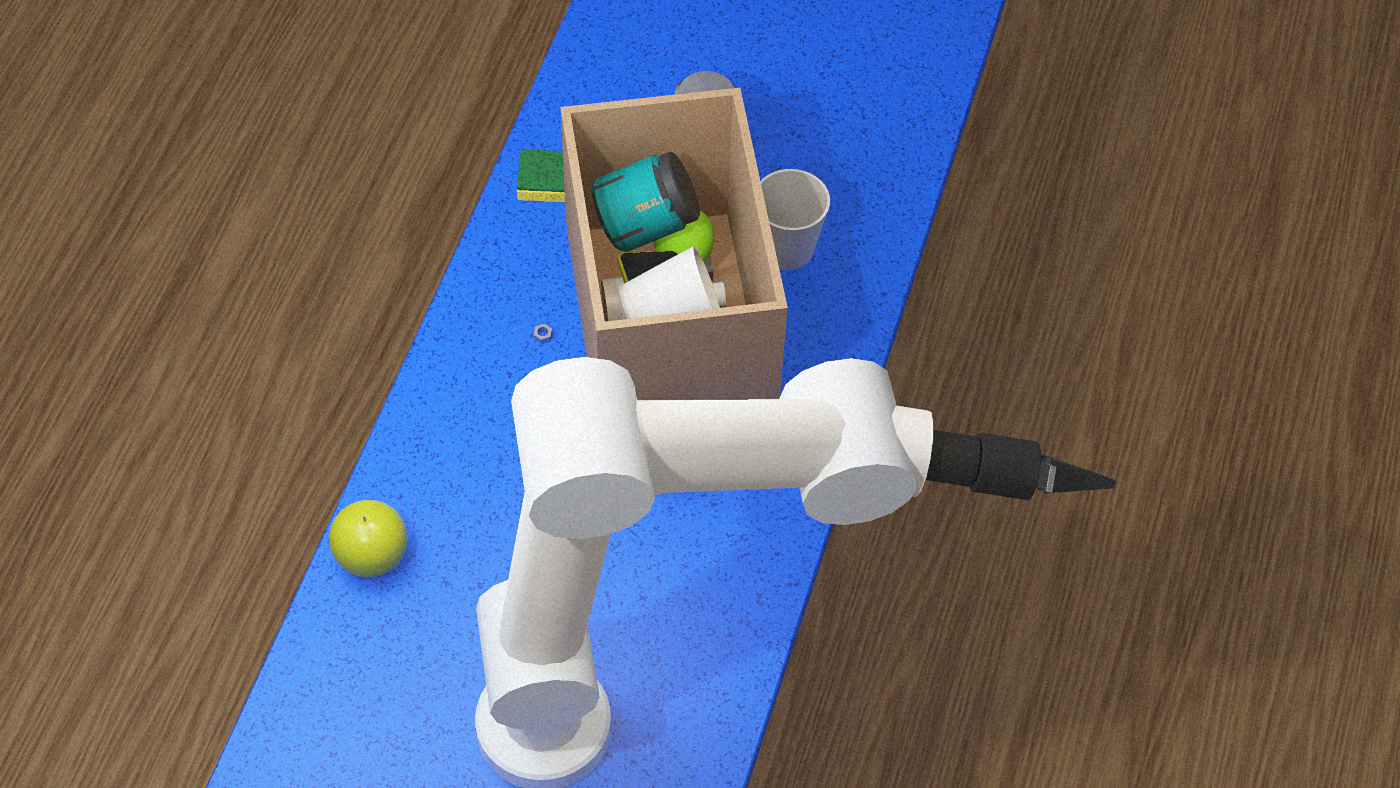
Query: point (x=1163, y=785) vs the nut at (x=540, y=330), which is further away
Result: Farther: point (x=1163, y=785)
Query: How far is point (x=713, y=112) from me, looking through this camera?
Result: Approximately 8.5 feet.
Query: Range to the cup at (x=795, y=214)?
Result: 9.0 feet, roughly.
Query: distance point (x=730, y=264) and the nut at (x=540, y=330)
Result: I get 0.8 feet.
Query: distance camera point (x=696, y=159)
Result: That's 8.8 feet.
